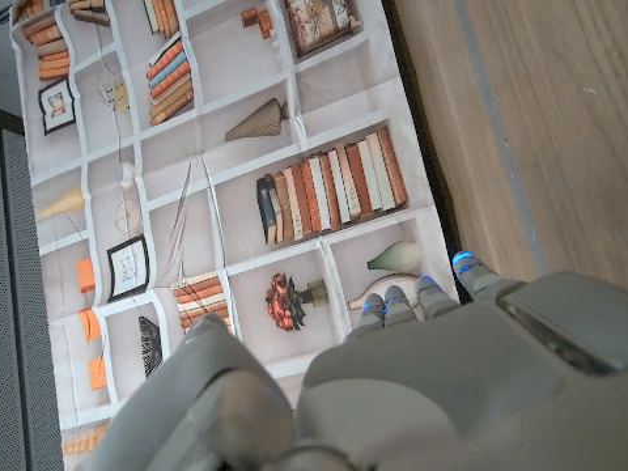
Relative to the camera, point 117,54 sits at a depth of 68 cm.
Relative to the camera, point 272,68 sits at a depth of 58 cm.
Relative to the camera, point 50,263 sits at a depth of 66 cm.
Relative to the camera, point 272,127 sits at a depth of 55 cm.
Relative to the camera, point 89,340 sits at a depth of 61 cm.
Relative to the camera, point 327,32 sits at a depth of 56 cm.
